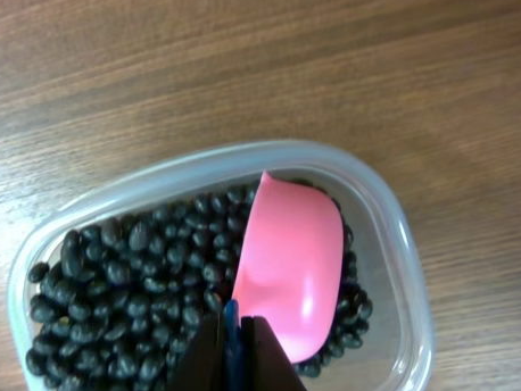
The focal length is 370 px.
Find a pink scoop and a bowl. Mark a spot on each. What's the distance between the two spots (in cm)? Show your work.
Pink scoop: at (289, 272), depth ≈ 13.0 cm
Bowl: at (393, 277), depth ≈ 13.7 cm
Gap in the image plane ≈ 4.0 cm
Depth gap = 13.7 − 13.0 = 0.7 cm
Distance = √(gap in the image plane² + depth gap²) = √(4.0² + 0.7²) = 4.1 cm
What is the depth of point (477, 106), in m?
0.195
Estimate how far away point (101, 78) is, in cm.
21.4
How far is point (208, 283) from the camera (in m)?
0.161
